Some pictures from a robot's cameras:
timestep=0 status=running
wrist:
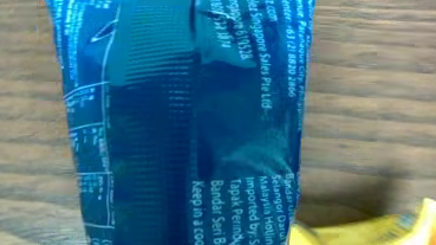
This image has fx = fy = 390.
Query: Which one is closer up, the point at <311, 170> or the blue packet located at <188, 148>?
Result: the blue packet located at <188, 148>
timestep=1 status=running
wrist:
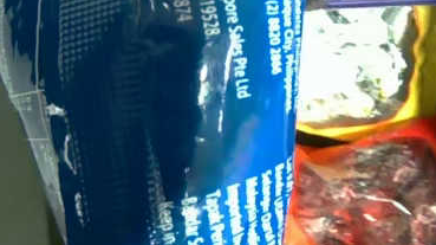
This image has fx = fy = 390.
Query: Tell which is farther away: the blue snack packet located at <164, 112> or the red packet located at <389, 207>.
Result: the red packet
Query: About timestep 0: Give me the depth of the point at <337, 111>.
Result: 171 mm
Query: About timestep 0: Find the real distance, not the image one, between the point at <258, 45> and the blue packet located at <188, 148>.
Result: 21 mm
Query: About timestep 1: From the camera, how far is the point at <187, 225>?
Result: 56 mm
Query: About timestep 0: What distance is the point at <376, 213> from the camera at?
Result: 169 mm
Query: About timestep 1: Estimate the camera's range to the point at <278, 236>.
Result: 65 mm
